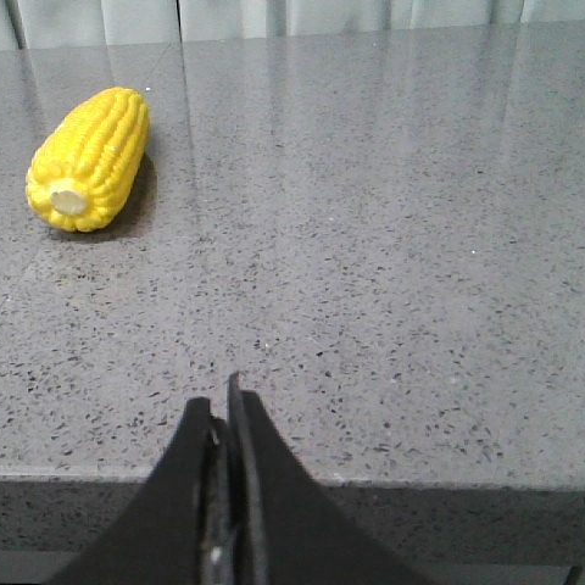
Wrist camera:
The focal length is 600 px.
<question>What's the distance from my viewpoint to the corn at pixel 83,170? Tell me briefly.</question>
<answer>Roughly 293mm from the viewpoint.</answer>
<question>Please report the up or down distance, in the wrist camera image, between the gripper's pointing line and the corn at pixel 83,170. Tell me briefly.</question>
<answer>Move 18mm up.</answer>
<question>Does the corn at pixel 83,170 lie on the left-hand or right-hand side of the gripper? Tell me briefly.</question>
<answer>From what I can see, left.</answer>
